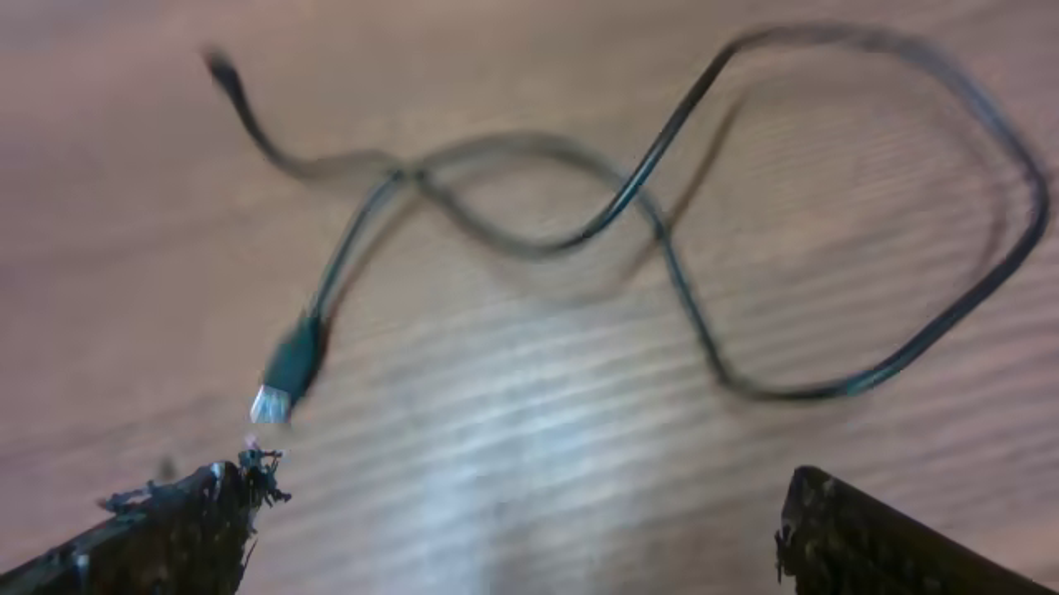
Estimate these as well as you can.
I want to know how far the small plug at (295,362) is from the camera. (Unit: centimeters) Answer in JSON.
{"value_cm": 24.4}
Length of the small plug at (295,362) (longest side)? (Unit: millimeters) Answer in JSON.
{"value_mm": 52}
